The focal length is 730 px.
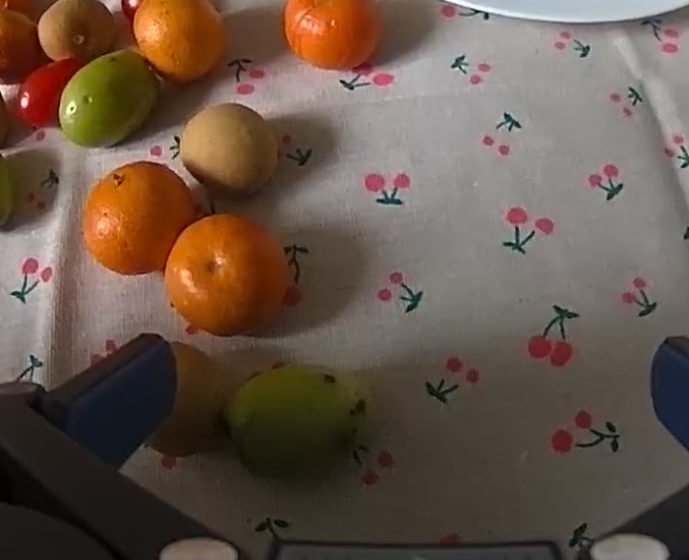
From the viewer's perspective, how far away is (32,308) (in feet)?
0.694

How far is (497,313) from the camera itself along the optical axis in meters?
0.202

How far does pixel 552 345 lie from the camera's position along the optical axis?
197 mm

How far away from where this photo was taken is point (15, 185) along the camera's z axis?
232mm

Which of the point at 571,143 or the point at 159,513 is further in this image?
the point at 571,143

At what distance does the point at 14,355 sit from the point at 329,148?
4.66 inches

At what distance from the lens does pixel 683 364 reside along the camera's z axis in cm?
11.5

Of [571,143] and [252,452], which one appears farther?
[571,143]

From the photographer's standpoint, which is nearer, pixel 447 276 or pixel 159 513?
pixel 159 513

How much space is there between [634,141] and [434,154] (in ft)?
0.216

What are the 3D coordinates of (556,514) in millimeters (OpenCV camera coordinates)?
(53, 62, 176)

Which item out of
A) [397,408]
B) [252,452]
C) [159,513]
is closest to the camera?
[159,513]

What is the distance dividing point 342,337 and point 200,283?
0.042m

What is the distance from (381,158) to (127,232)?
0.082m

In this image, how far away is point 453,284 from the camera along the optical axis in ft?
0.680

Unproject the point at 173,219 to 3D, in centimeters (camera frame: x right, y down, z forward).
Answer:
(-4.7, -1.6, 19.9)

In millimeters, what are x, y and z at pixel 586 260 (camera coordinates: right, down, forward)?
(71, -5, 206)

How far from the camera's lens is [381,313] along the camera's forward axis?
0.673ft

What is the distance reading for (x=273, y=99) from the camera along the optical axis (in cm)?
23.8

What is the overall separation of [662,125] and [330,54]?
0.374 feet

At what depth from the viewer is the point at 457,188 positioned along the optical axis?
22.0 cm

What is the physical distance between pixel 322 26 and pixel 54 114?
9.7cm

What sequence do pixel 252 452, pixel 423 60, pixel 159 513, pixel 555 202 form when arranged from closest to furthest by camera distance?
pixel 159 513
pixel 252 452
pixel 555 202
pixel 423 60
